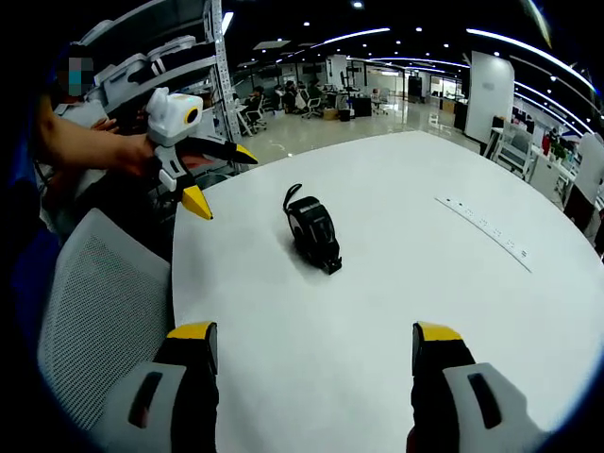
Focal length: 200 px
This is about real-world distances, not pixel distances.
The distance separating the point at x=252, y=279 and the point at x=199, y=336 is roughly 0.213 m.
The segment joining the point at x=312, y=177 and the point at x=256, y=103 has a length of 4.768 m.
The z-distance from the camera to the point at x=256, y=103 is 4.012 m.
The distance separating the point at x=463, y=126 and the point at x=359, y=367 is roughly 5.863 m.
The distance from the camera to the point at x=199, y=336 comes out to 0.081 m.
Of the two, the point at x=252, y=279 and the point at x=359, y=367, the one nearest the camera is the point at x=359, y=367.
The picture puts the point at x=463, y=126 at a depth of 3.486 m.
